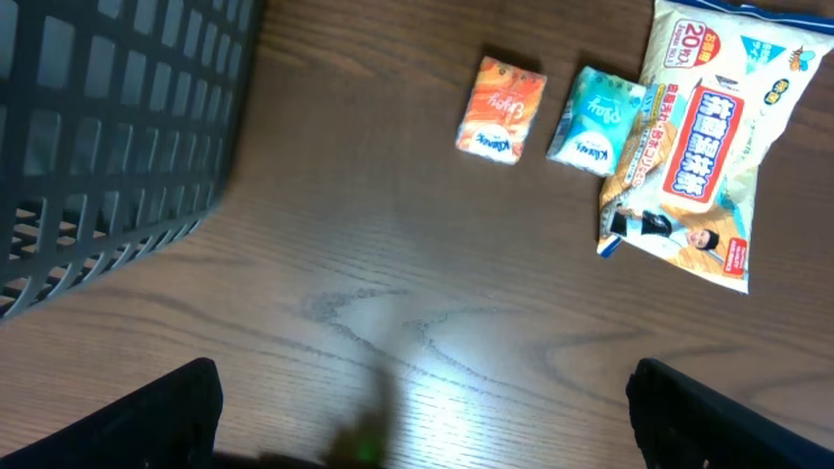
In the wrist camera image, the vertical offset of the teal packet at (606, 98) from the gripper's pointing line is 0.024 meters up.
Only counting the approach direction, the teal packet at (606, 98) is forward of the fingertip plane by 0.268 meters.
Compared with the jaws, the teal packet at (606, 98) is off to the right.
